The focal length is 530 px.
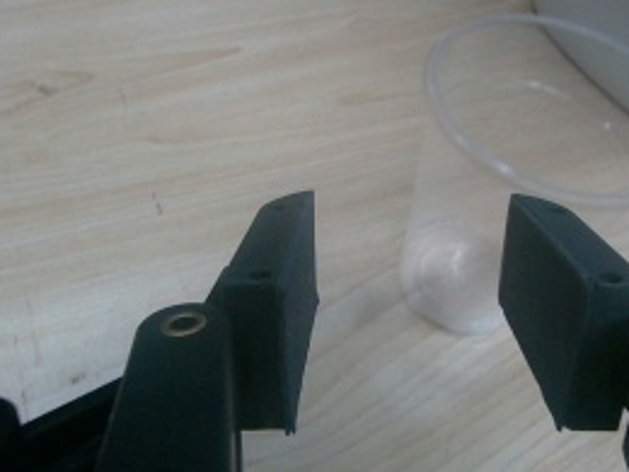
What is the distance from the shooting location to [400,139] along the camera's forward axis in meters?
0.25

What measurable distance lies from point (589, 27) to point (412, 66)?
98 millimetres

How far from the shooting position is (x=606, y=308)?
72 mm

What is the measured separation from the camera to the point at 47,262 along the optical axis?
20.3 cm

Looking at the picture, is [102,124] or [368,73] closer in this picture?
[102,124]

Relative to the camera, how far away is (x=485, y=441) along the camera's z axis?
0.17 metres

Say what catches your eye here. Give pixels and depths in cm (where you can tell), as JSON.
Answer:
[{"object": "bench", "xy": [93, 85], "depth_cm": 25.5}, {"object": "clear cup", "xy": [504, 190]}]

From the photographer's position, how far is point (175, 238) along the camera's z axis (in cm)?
21.1

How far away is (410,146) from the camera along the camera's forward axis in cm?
24.5

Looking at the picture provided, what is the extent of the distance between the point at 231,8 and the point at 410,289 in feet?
0.64

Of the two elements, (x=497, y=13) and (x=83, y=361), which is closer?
(x=83, y=361)

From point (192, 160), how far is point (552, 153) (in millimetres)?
170

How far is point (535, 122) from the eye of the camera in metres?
0.26

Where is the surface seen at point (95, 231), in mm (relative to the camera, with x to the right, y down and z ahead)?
(-84, -2, 211)

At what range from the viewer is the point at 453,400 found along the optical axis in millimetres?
180

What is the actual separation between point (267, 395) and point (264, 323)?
0.039ft

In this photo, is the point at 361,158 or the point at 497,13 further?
the point at 497,13

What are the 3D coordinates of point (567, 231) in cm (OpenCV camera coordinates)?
(4.4, -0.1, 8.8)
